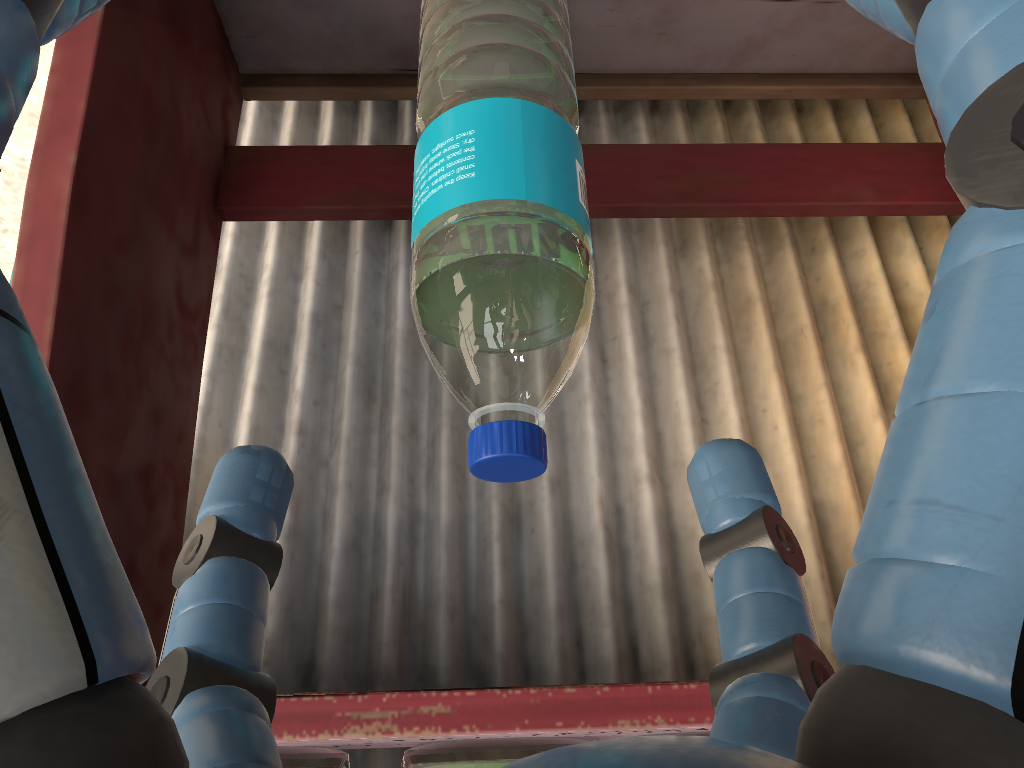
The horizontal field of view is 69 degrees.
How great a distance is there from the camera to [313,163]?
0.489m

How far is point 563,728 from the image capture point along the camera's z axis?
0.867 feet

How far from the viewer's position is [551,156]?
33.7cm

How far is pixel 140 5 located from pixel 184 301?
151 millimetres

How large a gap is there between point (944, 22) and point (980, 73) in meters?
0.011

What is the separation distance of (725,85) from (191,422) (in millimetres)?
426

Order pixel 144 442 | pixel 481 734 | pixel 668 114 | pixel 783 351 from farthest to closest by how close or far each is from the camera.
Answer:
pixel 668 114 > pixel 783 351 > pixel 144 442 > pixel 481 734

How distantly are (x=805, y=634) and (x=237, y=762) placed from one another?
0.098 meters

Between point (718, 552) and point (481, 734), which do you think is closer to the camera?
point (718, 552)

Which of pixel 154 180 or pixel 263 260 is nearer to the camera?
pixel 154 180

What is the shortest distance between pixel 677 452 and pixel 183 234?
12.98 inches

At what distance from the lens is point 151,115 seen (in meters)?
0.382

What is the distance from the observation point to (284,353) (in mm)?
521

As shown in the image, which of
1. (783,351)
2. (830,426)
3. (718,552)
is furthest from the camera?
(783,351)

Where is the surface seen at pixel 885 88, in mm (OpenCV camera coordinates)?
(271, -215, 537)

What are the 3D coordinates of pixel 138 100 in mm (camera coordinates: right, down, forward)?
(-186, -141, 368)

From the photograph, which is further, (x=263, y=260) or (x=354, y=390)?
(x=263, y=260)

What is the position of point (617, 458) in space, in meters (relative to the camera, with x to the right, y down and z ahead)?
(0.070, 0.050, 0.492)

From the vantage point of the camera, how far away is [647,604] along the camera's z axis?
0.440 meters

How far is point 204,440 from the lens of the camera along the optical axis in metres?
0.476

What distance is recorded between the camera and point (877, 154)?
1.657 ft

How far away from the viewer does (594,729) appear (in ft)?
0.869

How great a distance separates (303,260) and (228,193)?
9.2 cm
